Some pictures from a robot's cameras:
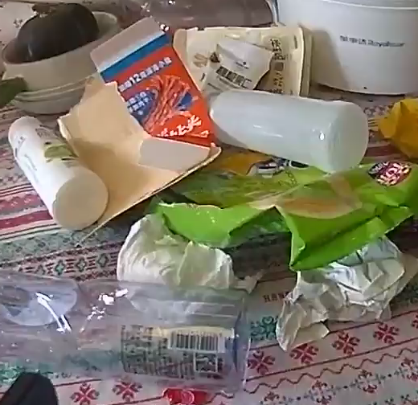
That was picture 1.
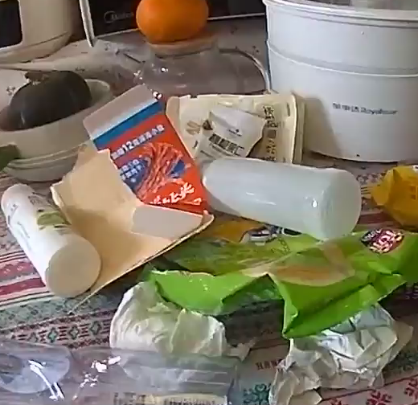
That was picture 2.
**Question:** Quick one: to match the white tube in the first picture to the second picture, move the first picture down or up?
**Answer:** down

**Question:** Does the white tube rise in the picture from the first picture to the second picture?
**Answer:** no

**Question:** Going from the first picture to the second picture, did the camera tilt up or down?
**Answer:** up

